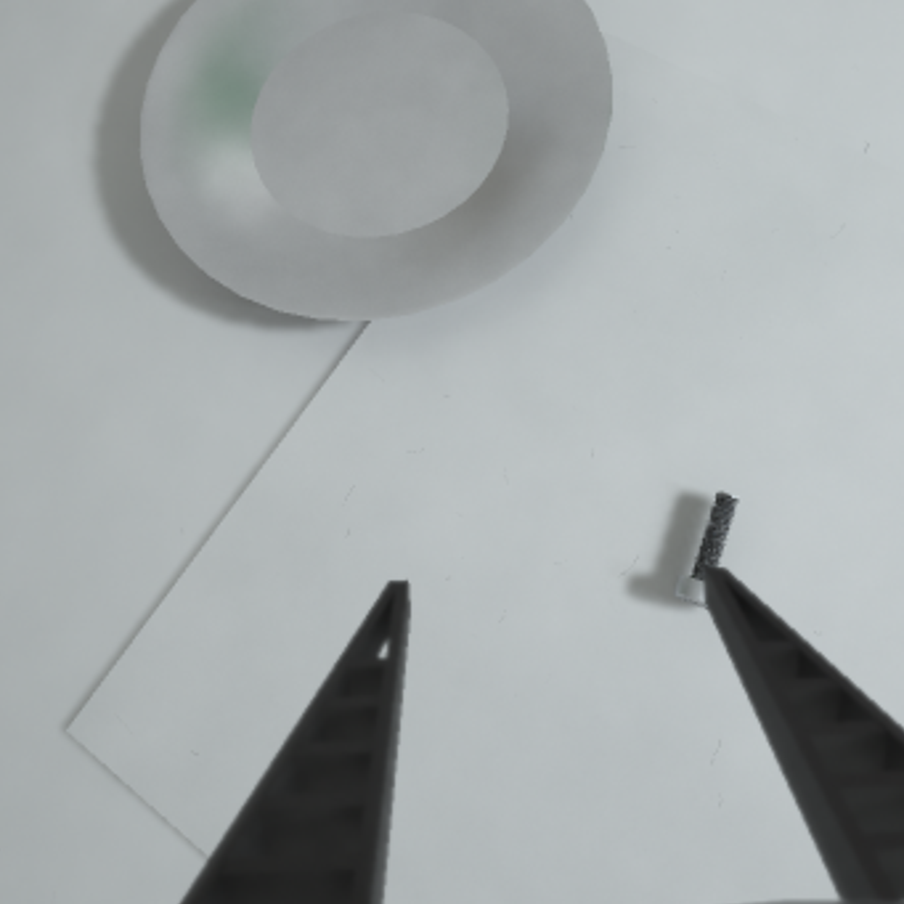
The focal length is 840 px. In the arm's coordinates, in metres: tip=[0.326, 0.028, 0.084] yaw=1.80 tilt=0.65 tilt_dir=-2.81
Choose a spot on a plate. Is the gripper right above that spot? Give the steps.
Plate: pixel (375, 115)
Where the gripper would land if it went straight down: (556, 624)
Error right in the picture: about -0.060 m
Error up in the picture: about 0.208 m
Picture right, in the arm's axes = (cos(yaw), sin(yaw)) = (cos(1.80), sin(1.80)) = (-0.227, 0.974)
Picture up, in the arm's axes = (-sin(yaw), cos(yaw)) = (-0.974, -0.227)
Move = error right * picture right + error up * picture up = -0.060 * (-0.227, 0.974) + 0.208 * (-0.974, -0.227) = (-0.189, -0.106) m
Target = tip + move = (0.326, 0.028) + (-0.189, -0.106) = (0.137, -0.078) m
Distance to move = sqrt((-0.189)^2 + (-0.106)^2) = 0.217 m
Lined up (within 0.02 m)? 0.217 >= 0.02, so no
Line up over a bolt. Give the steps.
Bolt: pixel (709, 550)
Where the gripper would land if it went straight down: (556, 624)
Error right in the picture: about 0.052 m
Error up in the picture: about 0.022 m
Picture right, in the arm's axes = (cos(yaw), sin(yaw)) = (cos(1.80), sin(1.80)) = (-0.227, 0.974)
Picture up, in the arm's axes = (-sin(yaw), cos(yaw)) = (-0.974, -0.227)
Move = error right * picture right + error up * picture up = 0.052 * (-0.227, 0.974) + 0.022 * (-0.974, -0.227) = (-0.033, 0.046) m
Target = tip + move = (0.326, 0.028) + (-0.033, 0.046) = (0.293, 0.074) m
Distance to move = sqrt((-0.033)^2 + 0.046^2) = 0.057 m
Lined up already (within 0.02 m)? 0.057 >= 0.02, so no
